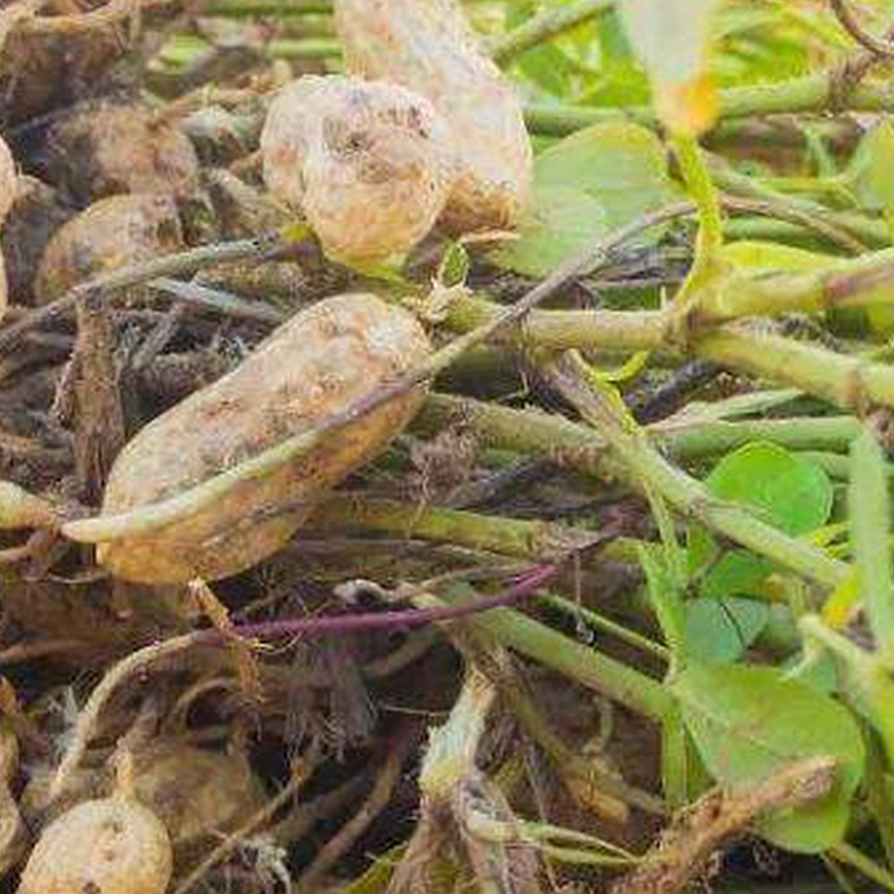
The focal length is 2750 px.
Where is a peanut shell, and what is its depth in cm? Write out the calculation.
Pixel: (254, 427)
Opposite edges: (110, 570), (411, 315)
Apparent size = √((411 - 110)² + (570 - 315)²) = 394 px
True size ≈ 3.7 cm
Depth = focal length · true size / apparent size = 2750 · 3.7 / 394 = 25.8 cm
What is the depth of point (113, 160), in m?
0.30
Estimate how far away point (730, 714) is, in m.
0.25
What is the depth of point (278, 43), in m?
0.34
